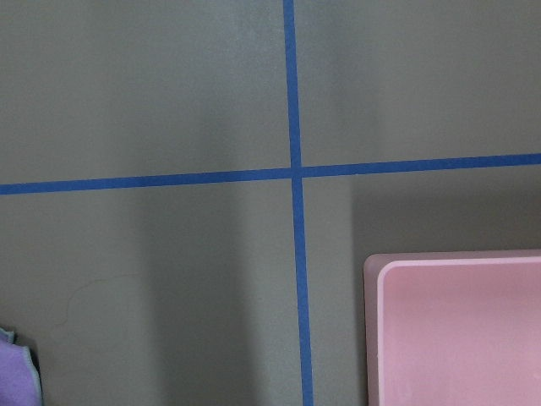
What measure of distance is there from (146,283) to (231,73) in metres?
0.22

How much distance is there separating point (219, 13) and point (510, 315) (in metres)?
0.39

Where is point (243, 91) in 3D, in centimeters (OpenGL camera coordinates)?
(-2.7, 10.5, -37.2)

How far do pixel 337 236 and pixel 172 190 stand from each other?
0.537 ft

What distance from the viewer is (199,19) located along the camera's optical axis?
37.4 centimetres

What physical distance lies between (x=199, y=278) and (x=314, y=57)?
0.774 feet

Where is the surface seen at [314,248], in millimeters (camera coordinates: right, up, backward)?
(41, -44, -368)

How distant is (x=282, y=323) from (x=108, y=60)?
0.30 m

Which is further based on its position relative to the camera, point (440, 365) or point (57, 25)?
point (57, 25)

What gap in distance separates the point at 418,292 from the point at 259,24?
0.29 meters

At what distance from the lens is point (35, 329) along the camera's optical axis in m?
0.38

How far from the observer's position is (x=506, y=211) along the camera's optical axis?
35.8 centimetres

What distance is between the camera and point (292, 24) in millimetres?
369

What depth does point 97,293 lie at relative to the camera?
0.38 m

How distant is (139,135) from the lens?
37.7 centimetres

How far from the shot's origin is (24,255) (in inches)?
15.08

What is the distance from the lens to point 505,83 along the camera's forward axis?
359 millimetres

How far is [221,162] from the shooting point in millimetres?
373

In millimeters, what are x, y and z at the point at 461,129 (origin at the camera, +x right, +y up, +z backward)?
(176, 66, -361)
